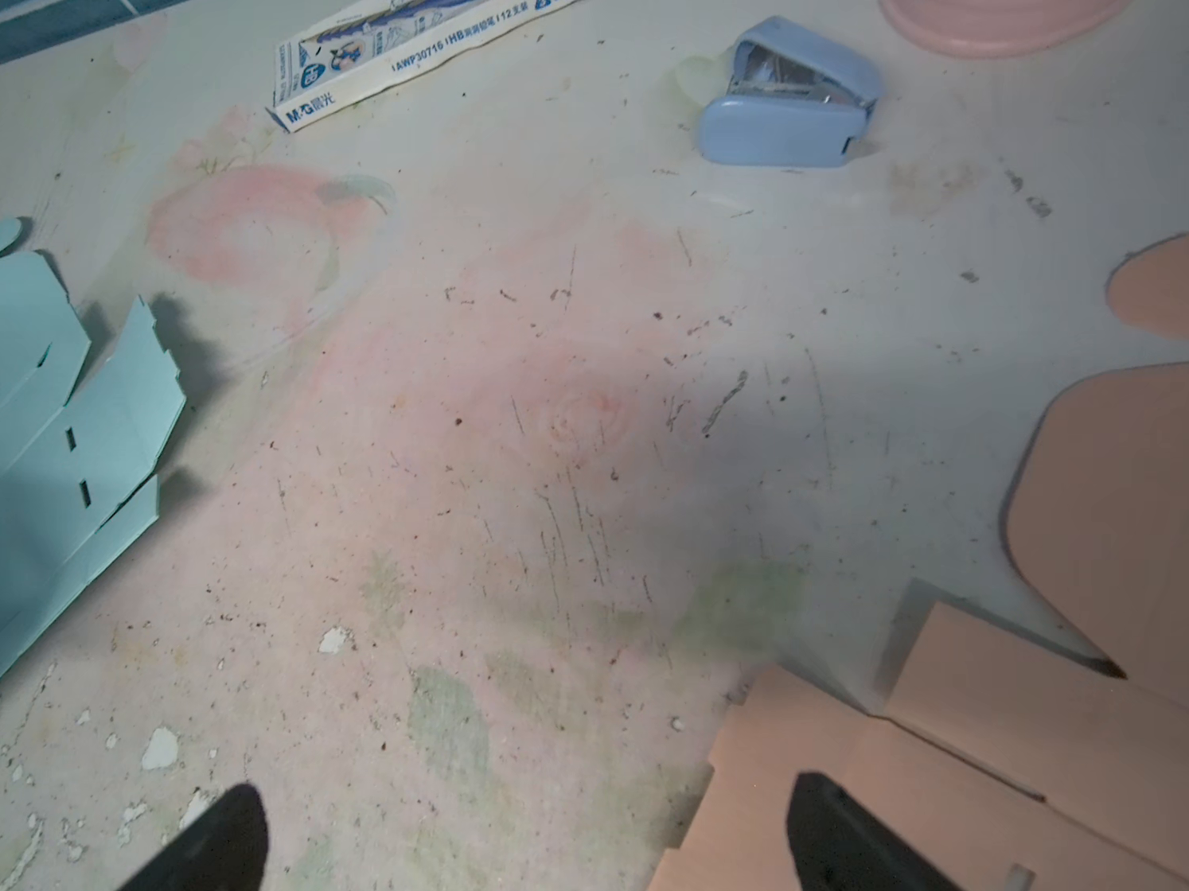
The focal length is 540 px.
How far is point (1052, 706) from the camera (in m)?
0.157
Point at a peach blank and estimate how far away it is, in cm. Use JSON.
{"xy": [1149, 496], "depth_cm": 16.2}
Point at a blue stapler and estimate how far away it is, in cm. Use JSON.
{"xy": [785, 124], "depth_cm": 20.4}
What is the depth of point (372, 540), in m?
0.242
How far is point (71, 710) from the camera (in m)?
0.273
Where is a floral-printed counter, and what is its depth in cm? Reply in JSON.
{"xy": [489, 496], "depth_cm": 23.0}
